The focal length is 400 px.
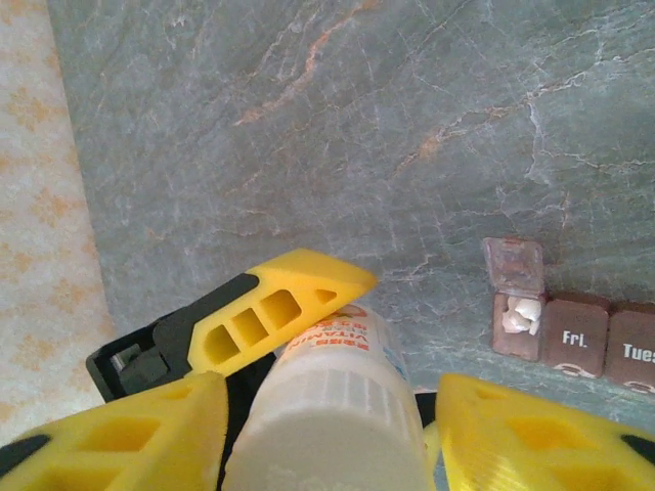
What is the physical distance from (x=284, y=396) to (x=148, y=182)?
450 millimetres

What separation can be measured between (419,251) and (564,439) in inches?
8.11

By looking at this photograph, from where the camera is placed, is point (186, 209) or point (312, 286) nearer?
point (312, 286)

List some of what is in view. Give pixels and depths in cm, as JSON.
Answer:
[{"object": "grey table", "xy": [306, 123], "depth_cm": 30.8}, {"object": "bottle", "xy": [328, 409], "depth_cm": 7.5}, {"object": "containers", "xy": [573, 332], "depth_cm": 20.3}]

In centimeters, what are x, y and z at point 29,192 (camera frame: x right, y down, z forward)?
(-44.4, -7.2, 58.1)

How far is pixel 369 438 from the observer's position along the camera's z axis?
7.4cm

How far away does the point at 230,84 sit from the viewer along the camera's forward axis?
13.74 inches

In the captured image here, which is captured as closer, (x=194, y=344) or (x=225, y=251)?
(x=194, y=344)

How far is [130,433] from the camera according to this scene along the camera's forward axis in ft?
0.233

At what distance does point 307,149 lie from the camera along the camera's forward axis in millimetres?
313

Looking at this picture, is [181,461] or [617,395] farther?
[617,395]

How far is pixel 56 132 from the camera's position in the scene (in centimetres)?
59.9

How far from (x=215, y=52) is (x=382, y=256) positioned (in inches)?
9.22

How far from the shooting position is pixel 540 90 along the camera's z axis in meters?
0.209

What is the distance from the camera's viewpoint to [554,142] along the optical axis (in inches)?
8.28

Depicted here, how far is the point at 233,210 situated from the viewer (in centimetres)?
38.4

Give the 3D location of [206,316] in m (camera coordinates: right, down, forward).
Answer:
(-0.040, 0.024, 0.126)

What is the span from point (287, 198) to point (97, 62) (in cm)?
33.9
